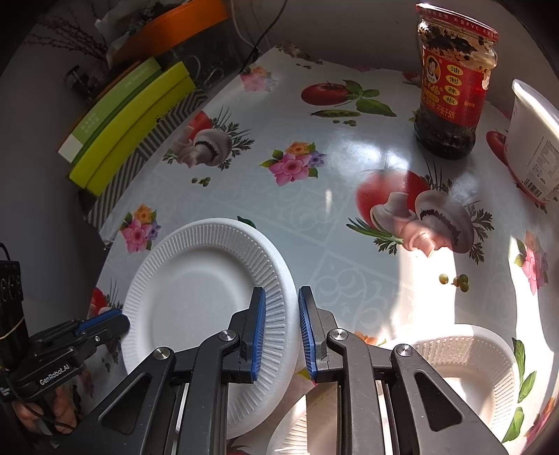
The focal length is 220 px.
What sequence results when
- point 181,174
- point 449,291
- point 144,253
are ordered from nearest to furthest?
1. point 449,291
2. point 144,253
3. point 181,174

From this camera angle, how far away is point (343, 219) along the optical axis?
150 millimetres

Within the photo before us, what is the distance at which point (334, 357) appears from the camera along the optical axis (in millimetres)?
71

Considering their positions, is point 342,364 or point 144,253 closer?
point 342,364

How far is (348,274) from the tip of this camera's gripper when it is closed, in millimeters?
46

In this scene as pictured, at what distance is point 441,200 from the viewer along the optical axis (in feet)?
0.429

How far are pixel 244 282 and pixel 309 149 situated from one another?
5.26 inches

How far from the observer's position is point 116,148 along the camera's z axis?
252 millimetres

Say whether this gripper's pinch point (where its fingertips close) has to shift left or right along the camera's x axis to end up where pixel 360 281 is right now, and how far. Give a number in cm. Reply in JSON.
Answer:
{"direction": "right", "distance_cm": 5.1}

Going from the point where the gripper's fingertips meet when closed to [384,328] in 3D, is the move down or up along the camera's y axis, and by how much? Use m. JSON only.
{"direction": "down", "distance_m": 0.018}

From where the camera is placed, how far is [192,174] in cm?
22.3

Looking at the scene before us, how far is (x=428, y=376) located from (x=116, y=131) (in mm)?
425

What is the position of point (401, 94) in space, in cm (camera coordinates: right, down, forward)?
(15.7, -18.3, 19.6)

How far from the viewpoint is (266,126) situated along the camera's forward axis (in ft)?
0.745

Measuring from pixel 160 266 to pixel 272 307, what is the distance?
0.393ft

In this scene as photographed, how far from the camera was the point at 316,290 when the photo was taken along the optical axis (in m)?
0.135

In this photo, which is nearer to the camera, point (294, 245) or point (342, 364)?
point (342, 364)

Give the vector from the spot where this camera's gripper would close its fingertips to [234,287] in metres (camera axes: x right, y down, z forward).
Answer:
(-0.033, -0.001, 0.018)

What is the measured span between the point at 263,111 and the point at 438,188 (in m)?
0.220

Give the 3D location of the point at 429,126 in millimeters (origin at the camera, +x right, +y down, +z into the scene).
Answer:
(131, -97, 135)

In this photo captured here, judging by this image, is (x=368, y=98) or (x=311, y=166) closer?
(x=311, y=166)

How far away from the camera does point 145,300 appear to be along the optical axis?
169 millimetres

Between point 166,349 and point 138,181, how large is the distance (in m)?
0.323

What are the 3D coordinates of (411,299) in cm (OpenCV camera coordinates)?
(8.3, 3.9, 11.3)

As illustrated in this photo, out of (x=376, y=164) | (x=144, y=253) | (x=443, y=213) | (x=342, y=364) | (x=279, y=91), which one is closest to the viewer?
(x=342, y=364)

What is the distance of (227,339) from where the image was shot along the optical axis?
7.7 centimetres
